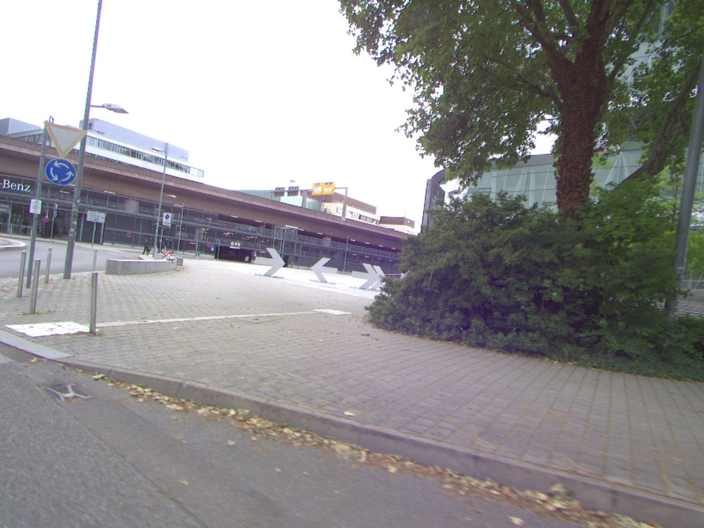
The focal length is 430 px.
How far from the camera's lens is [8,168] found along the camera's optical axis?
6142cm

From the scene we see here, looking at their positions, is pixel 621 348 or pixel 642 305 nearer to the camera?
pixel 621 348

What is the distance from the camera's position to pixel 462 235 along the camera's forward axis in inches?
428

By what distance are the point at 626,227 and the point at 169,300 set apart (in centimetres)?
1116

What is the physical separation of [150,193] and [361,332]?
72.8 m

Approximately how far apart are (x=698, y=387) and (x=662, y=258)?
260 centimetres

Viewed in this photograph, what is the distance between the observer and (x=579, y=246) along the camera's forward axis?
9.06 meters

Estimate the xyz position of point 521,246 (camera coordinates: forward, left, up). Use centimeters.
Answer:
(968, -386, 38)

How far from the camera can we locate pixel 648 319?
366 inches

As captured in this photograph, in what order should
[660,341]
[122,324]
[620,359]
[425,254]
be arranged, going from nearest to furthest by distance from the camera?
[122,324], [620,359], [660,341], [425,254]

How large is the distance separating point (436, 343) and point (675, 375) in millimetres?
4625

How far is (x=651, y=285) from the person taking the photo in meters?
8.61

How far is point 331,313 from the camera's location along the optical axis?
40.4 feet

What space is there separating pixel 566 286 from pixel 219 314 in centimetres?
864

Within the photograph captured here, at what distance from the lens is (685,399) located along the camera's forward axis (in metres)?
5.96

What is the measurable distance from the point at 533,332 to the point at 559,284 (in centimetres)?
118

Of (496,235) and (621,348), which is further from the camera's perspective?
(496,235)

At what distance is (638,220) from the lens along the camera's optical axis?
9.42 m

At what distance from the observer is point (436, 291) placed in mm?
10830

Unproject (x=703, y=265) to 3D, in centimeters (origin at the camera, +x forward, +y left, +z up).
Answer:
(2875, -2445, -9)

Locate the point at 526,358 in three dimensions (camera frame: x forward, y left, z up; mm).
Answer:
(8163, -3387, -1760)

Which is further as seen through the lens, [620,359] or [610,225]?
[610,225]

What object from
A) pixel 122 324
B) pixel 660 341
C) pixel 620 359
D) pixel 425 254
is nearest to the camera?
pixel 122 324
